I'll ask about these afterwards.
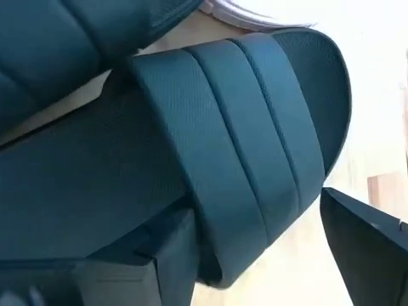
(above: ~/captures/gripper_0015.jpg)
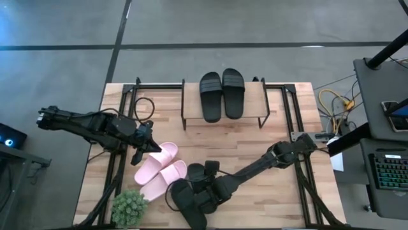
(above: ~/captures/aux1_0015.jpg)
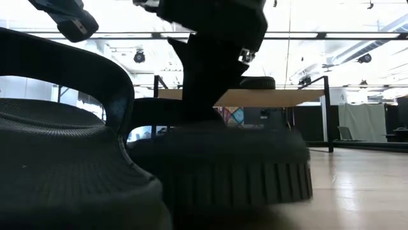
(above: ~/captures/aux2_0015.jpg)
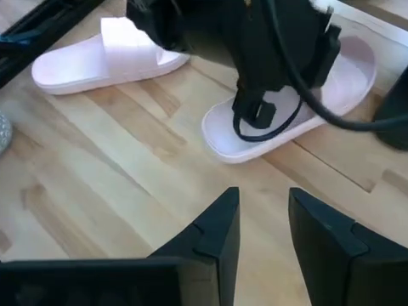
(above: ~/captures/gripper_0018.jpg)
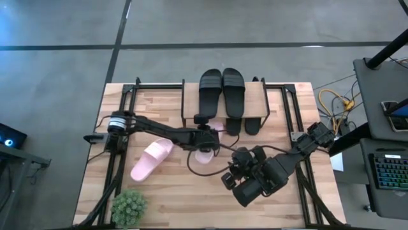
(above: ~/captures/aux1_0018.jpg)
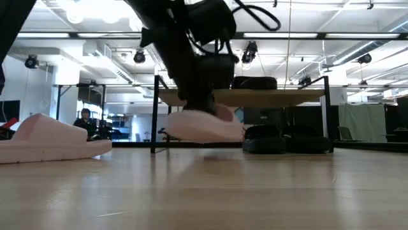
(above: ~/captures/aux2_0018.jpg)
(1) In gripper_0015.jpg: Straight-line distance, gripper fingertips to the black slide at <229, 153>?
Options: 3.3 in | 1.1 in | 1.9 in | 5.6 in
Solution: 1.1 in
